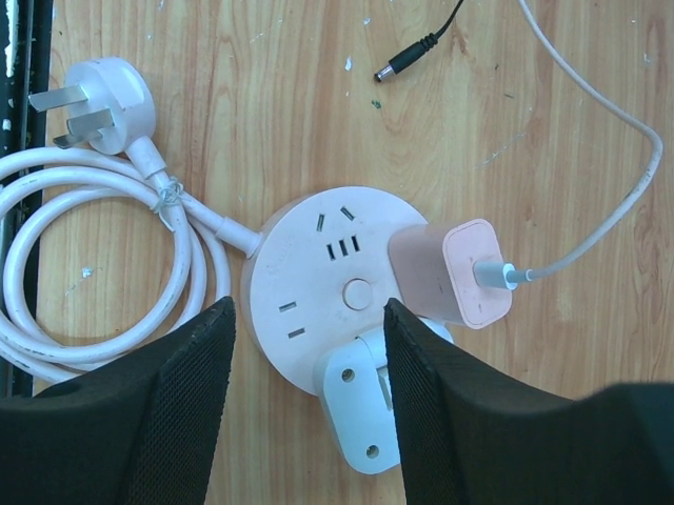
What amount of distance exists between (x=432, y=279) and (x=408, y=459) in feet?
0.32

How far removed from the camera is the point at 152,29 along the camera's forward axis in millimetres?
204

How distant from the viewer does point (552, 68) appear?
11.13 inches

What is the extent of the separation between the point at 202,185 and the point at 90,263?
0.06 m

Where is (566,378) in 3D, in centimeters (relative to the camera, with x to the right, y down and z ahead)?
(14.7, 8.1, 29.4)

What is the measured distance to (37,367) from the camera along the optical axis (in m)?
0.18

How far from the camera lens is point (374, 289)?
0.700 ft

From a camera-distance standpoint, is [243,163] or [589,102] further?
[589,102]

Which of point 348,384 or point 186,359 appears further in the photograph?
point 348,384

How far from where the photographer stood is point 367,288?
21.1cm

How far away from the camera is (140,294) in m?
0.21

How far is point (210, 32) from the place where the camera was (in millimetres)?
213

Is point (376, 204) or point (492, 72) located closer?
point (376, 204)

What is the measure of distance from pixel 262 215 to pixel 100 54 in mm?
101

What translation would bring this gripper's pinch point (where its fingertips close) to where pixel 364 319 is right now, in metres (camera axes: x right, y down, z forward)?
(0.022, 0.012, 0.063)

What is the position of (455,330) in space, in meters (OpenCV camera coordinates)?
(0.068, 0.045, 0.264)

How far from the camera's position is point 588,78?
0.29 m

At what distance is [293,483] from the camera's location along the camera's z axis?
0.767ft

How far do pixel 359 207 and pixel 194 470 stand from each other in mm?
137

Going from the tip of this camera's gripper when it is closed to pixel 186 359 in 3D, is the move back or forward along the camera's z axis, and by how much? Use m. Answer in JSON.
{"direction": "back", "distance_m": 0.054}

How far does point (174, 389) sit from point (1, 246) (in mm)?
152

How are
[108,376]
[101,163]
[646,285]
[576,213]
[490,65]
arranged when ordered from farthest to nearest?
[646,285], [576,213], [490,65], [101,163], [108,376]

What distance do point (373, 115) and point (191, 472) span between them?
0.20 metres

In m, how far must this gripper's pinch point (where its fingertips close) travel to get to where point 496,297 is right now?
0.08

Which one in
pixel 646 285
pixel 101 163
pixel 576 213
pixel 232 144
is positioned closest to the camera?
pixel 101 163

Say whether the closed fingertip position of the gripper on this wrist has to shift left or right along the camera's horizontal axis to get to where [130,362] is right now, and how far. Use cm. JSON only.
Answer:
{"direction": "left", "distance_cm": 3.2}

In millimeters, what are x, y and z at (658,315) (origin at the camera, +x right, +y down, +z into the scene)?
(226, 44, 320)
